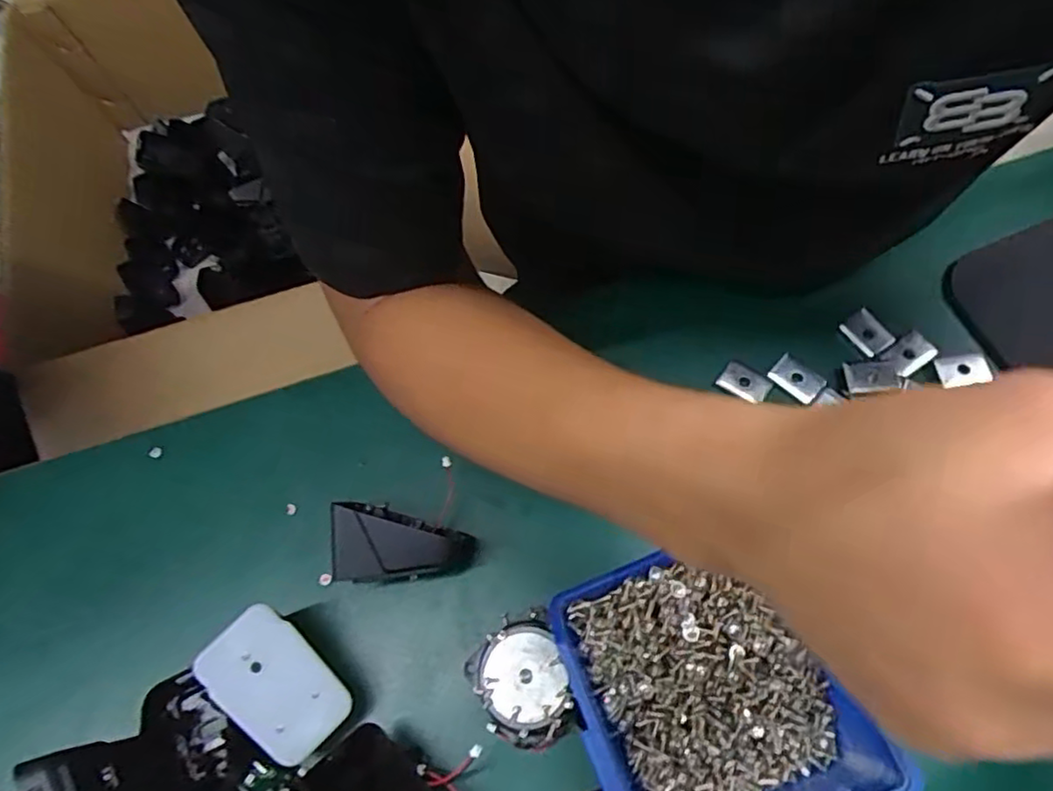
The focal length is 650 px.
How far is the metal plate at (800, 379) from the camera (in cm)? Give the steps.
Edges: (775, 363), (818, 396)
Actual size ≈ 3.1 cm
Size in pixels = √((818 - 775)² + (396 - 363)²) = 54 px
Depth = focal length × actual size / size in pixels = 650 × 3.1 / 54 = 37.3 cm
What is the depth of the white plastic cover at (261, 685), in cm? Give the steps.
Edges: (221, 631), (328, 737)
Actual size ≈ 7.0 cm
Size in pixels = √((328 - 221)² + (737 - 631)²) = 151 px
Depth = focal length × actual size / size in pixels = 650 × 7.0 / 151 = 30.1 cm
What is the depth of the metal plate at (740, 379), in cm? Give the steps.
Edges: (722, 371), (767, 397)
Actual size ≈ 3.0 cm
Size in pixels = √((767 - 722)² + (397 - 371)²) = 52 px
Depth = focal length × actual size / size in pixels = 650 × 3.0 / 52 = 37.5 cm
